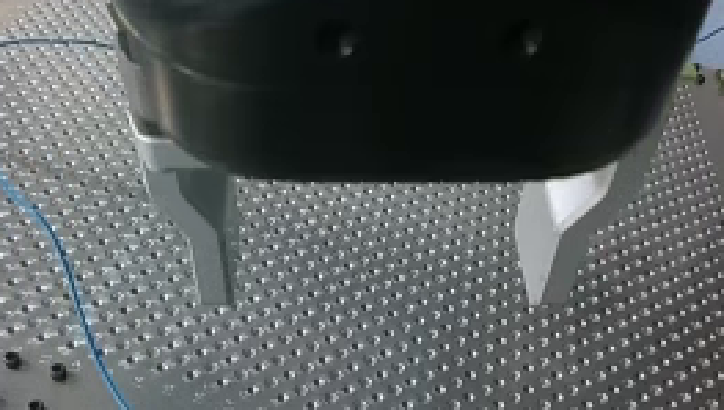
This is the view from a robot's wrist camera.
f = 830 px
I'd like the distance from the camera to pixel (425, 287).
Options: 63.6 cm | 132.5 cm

63.6 cm

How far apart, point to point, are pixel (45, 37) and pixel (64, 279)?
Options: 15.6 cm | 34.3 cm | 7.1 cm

34.3 cm

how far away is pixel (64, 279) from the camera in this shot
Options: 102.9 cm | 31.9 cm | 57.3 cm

57.3 cm

